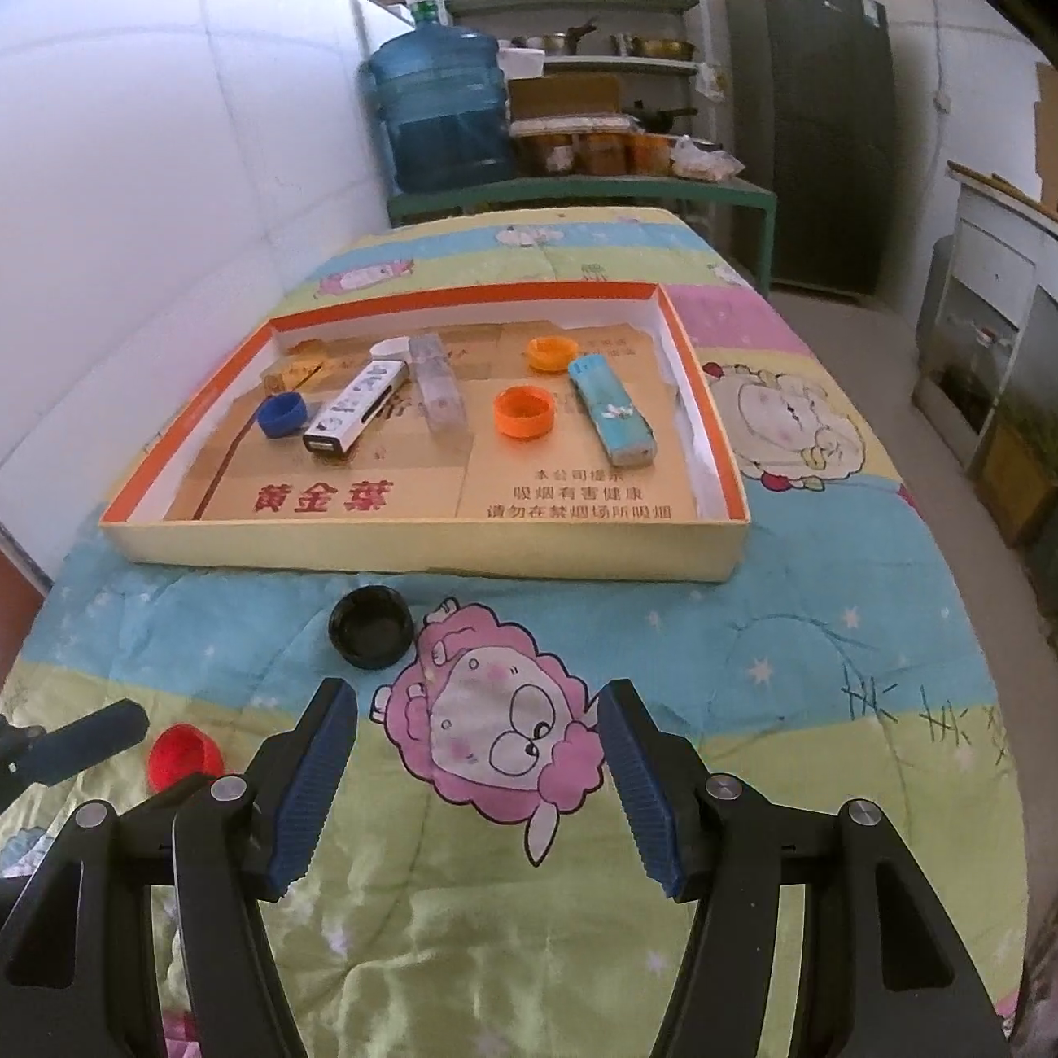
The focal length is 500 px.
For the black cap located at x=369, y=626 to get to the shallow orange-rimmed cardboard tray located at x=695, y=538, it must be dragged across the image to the right.
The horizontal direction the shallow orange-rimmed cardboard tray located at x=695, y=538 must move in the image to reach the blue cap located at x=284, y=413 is left.
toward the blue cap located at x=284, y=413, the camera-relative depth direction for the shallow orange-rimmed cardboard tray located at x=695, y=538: farther
